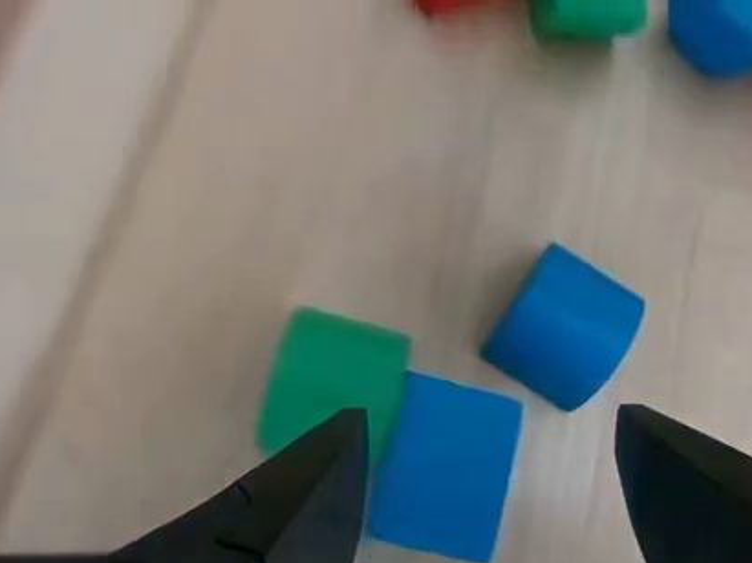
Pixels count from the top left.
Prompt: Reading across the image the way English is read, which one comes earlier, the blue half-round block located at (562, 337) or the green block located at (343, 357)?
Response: the green block

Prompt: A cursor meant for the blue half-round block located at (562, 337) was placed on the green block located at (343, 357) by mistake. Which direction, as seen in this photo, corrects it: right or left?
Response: right

